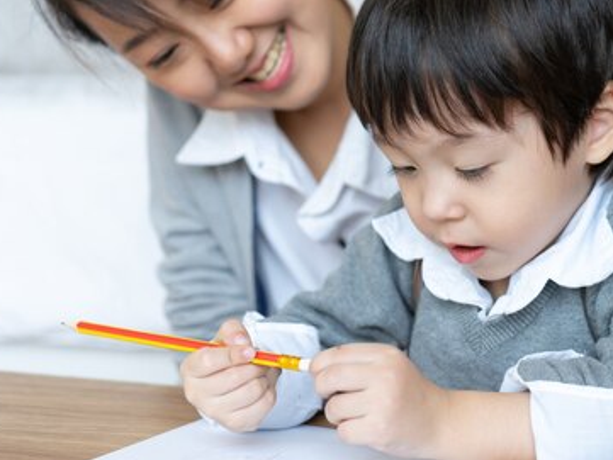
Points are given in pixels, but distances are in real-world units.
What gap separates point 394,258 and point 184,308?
15.1 inches

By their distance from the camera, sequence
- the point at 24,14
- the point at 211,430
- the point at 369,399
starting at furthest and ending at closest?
1. the point at 24,14
2. the point at 211,430
3. the point at 369,399

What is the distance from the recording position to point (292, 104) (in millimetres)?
1093

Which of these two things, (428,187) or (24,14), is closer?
(428,187)

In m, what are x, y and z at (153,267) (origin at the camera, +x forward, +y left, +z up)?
(1.40, 0.17, -0.04)

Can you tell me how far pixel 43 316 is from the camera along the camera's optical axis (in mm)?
1409

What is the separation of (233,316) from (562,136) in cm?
51

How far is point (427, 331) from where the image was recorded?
79 cm

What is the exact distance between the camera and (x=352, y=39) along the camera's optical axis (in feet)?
2.52

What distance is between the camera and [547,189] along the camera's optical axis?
28.2 inches

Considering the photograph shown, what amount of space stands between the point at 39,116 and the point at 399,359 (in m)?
0.89

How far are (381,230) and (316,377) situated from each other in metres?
0.19

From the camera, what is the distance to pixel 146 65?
1049 millimetres

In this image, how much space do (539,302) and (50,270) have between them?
796mm

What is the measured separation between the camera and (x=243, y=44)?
1.00m

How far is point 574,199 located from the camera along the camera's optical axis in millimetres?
743

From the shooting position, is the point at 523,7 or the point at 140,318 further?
the point at 140,318

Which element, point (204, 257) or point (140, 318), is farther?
point (140, 318)

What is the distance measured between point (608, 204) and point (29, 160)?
34.0 inches

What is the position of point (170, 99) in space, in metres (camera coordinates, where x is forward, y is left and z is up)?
(1.24, 0.14, 0.13)

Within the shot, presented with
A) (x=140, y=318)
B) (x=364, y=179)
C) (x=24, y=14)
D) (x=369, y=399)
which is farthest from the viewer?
(x=24, y=14)

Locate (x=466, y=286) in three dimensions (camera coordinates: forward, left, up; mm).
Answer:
(767, -102, -36)

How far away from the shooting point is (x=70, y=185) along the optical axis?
1.40 m
